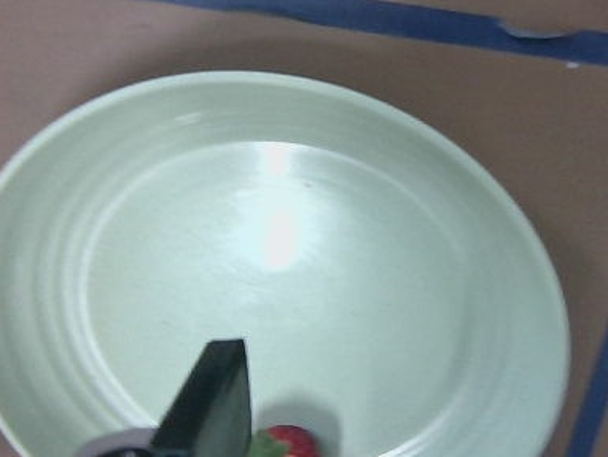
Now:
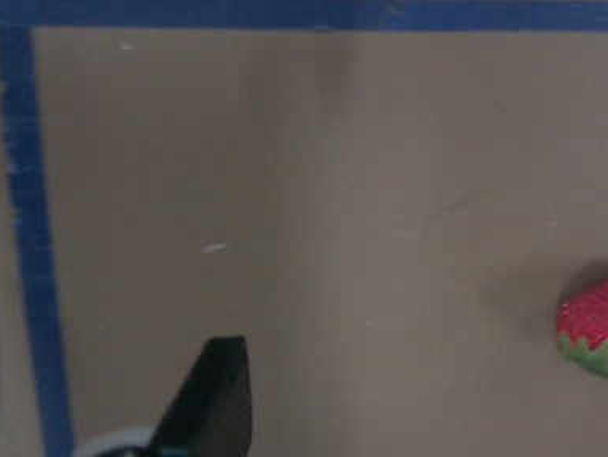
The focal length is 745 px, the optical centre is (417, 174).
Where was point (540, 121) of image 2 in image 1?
out of view
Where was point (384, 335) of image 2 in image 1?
out of view
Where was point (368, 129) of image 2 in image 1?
out of view
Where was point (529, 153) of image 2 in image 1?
out of view
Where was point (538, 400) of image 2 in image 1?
out of view
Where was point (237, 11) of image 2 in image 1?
out of view
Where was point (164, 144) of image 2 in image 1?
out of view
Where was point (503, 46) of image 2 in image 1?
out of view
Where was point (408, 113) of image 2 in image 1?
out of view
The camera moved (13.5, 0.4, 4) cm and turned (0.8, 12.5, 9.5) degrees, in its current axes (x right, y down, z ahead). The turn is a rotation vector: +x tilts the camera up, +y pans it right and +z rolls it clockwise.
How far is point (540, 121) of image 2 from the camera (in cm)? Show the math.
Match in image 1: out of view, so can't triangulate
Estimated depth ≈ 23.6 cm
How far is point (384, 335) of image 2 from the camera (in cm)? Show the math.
Match in image 1: out of view, so can't triangulate
Estimated depth ≈ 25.6 cm
